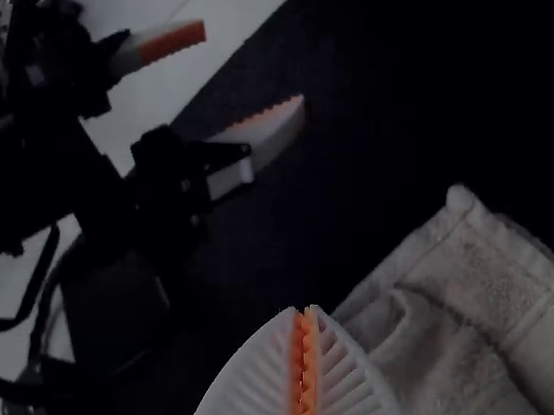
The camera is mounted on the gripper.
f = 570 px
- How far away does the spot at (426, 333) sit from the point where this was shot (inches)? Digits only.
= 7.9
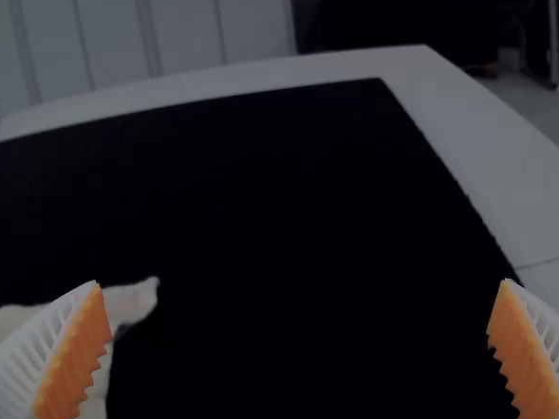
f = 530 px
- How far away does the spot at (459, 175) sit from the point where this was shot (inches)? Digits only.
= 22.9
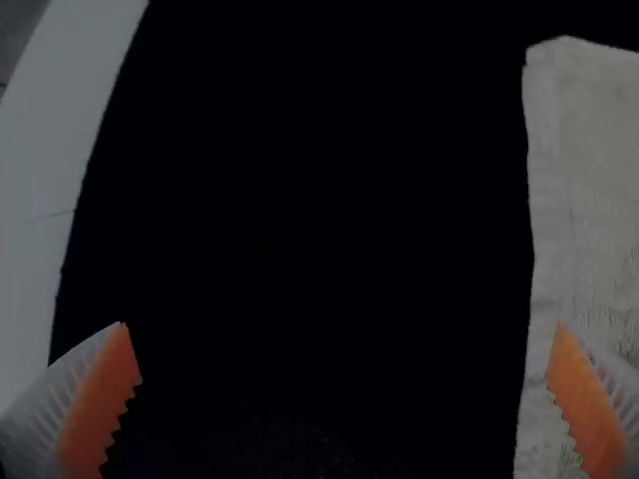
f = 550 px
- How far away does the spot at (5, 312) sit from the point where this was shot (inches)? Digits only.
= 12.6
